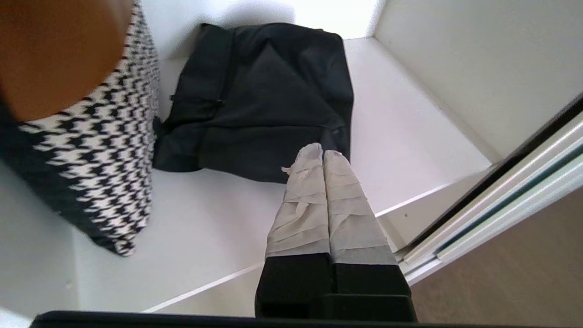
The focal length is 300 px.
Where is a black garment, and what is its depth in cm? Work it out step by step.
Pixel: (264, 97)
Opposite edges: (175, 91), (351, 110)
Span in pixels = √((351 - 175)² + (110 - 91)²) = 177 px
Actual span ≈ 30.9 cm
Depth = focal length × actual span / span in pixels = 300 × 30.9 / 177 = 52.4 cm
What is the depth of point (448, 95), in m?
0.698
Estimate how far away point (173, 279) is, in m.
0.376
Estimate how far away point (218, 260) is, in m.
0.402
